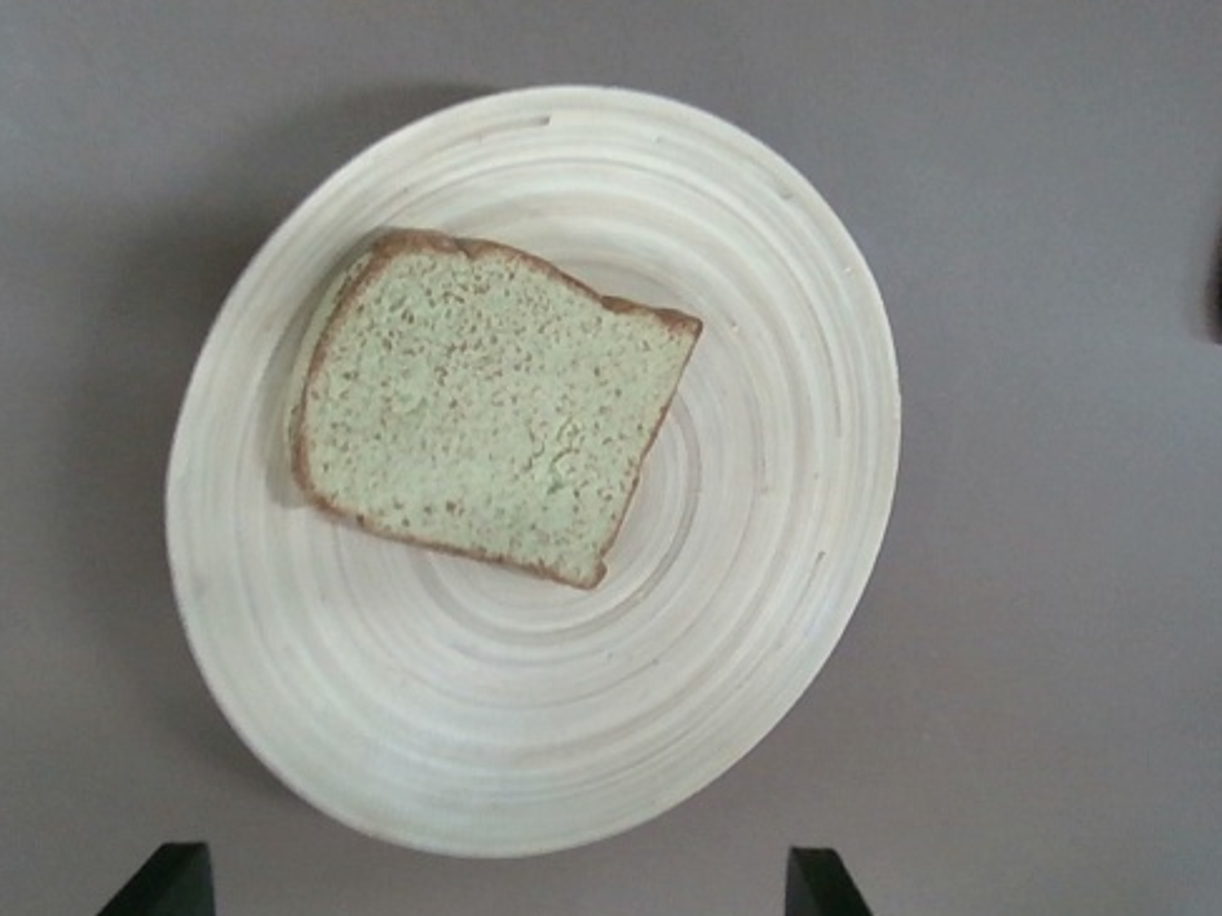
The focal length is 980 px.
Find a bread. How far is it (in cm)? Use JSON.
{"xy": [483, 402], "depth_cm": 34.8}
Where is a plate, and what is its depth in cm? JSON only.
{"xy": [470, 708], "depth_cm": 41.2}
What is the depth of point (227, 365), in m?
0.308
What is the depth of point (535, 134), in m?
0.328
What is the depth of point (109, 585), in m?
0.353
